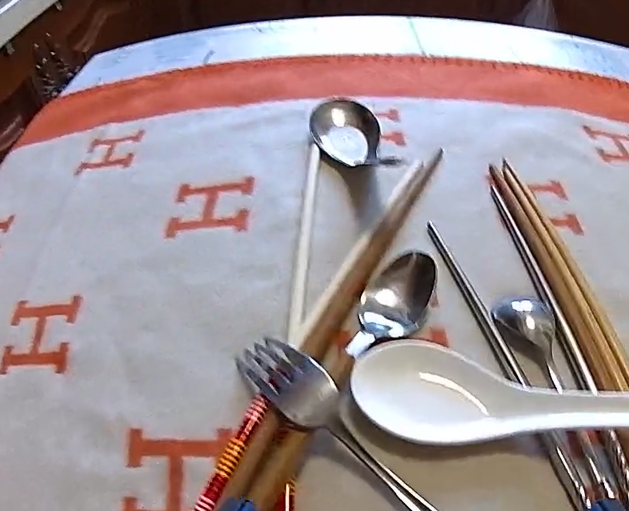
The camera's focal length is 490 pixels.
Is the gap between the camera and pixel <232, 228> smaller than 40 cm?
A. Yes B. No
A.

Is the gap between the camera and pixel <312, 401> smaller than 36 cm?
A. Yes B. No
A.

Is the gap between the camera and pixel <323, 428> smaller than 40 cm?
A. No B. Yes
B.

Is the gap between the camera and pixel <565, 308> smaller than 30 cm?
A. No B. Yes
B.

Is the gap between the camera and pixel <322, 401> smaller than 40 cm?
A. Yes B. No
A.

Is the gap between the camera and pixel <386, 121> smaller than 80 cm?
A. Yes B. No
A.

